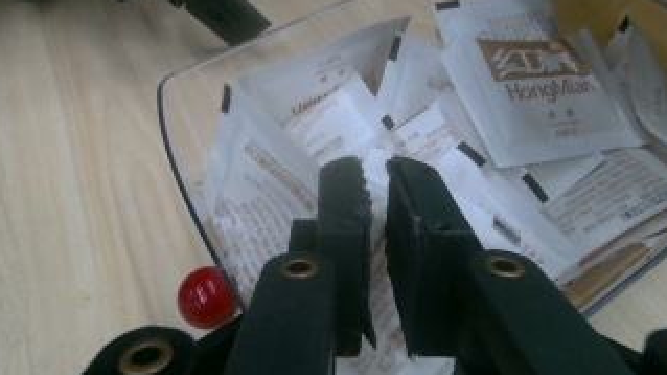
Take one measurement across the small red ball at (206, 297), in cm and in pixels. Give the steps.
Actual size: about 1.5 cm
Opposite edges: (180, 311), (228, 287)
Size in the image = sqrt((228 - 180)^2 + (311 - 287)^2) = 54 px
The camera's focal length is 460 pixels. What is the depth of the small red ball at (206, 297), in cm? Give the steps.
Depth = focal length * actual size / size in the image = 460 * 1.5 / 54 = 12.8 cm
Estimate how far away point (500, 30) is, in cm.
17.1
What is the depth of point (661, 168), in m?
0.147
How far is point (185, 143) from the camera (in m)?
0.197
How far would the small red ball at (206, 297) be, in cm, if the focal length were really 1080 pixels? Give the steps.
Depth = focal length * actual size / size in the image = 1080 * 1.5 / 54 = 30.0 cm
